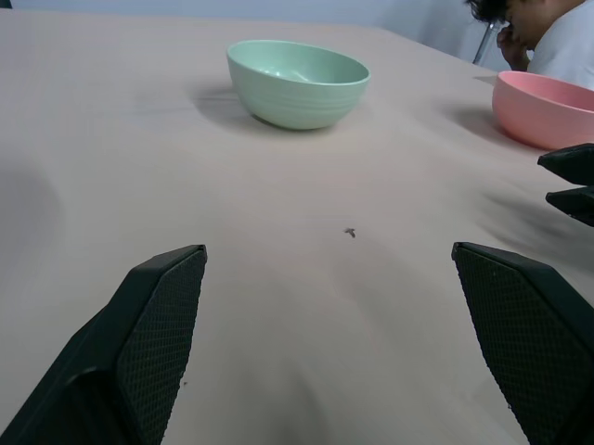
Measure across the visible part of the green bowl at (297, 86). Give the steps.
Physical span ≈ 11.4 cm
Edge pixels: (231, 75), (359, 97)
Span in pixels = sqrt((359 - 231)^2 + (97 - 75)^2) = 130 px
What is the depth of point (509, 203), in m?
0.298
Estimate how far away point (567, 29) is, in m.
0.761
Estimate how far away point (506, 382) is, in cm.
7.8
